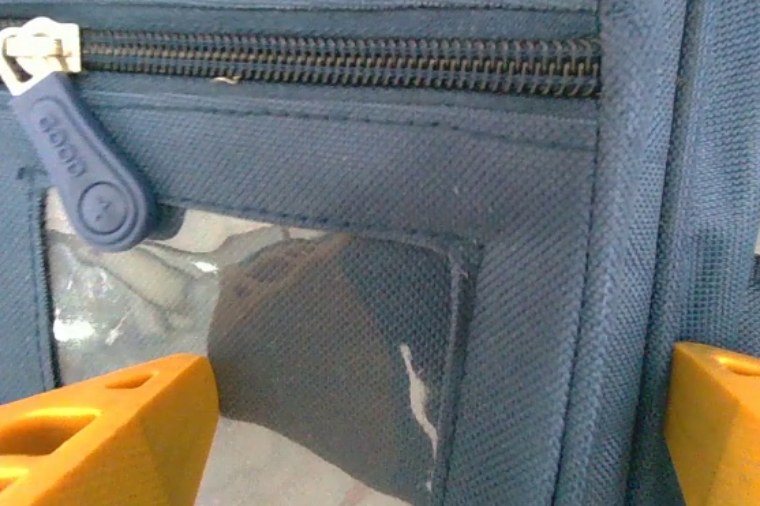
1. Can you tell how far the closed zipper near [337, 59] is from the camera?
79 millimetres, roughly.
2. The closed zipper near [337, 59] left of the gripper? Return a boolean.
True
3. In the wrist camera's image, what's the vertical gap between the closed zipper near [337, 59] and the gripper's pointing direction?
I'd say 53 millimetres up.
